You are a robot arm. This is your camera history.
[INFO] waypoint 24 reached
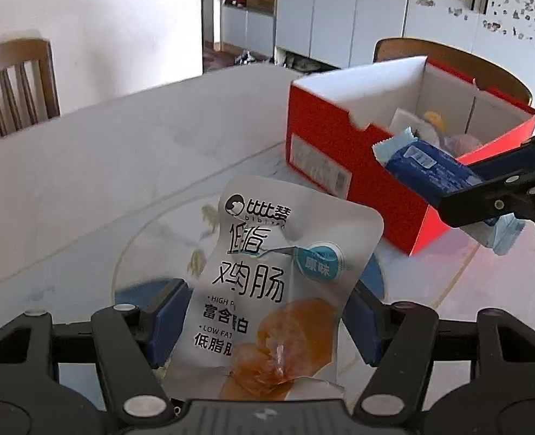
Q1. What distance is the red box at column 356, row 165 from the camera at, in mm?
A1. 411 mm

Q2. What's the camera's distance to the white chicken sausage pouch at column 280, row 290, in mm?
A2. 142 mm

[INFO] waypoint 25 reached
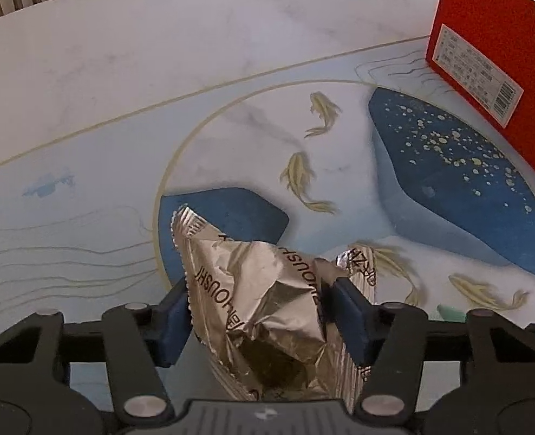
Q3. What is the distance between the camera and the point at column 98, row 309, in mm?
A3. 182 mm

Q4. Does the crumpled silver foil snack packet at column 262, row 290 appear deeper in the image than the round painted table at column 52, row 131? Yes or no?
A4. no

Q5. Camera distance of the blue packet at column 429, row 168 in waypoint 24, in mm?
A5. 222 mm

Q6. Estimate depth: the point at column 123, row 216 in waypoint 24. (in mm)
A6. 421 mm

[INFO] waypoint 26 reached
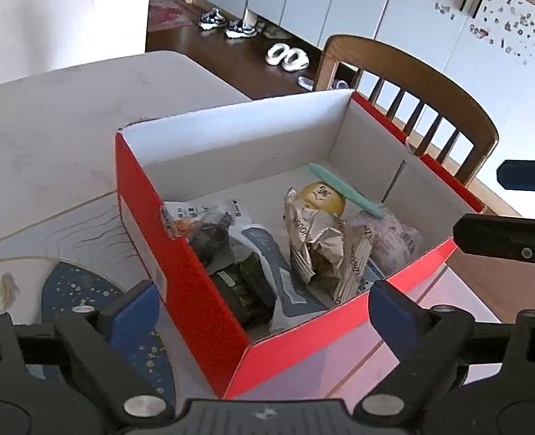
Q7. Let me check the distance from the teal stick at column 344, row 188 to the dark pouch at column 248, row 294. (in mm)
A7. 156 mm

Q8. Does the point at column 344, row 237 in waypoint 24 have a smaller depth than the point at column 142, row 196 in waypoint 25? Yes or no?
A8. yes

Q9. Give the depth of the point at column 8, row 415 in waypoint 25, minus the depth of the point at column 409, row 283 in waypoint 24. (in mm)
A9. -314 mm

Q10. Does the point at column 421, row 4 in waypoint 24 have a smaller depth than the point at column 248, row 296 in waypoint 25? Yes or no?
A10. no

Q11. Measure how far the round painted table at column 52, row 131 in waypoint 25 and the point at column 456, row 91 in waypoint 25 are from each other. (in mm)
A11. 330 mm

